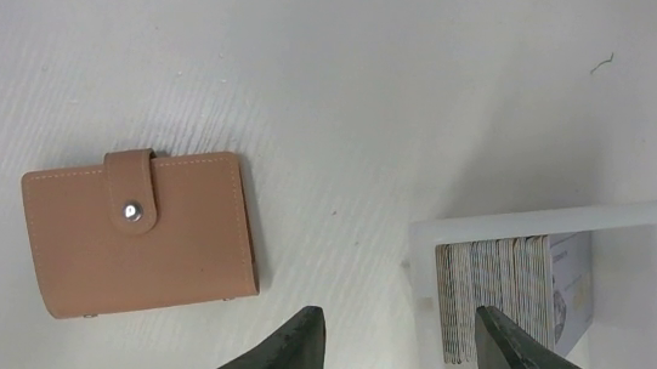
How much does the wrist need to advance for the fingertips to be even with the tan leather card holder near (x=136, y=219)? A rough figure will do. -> 4 in
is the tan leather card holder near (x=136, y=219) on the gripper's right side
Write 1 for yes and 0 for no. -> 0
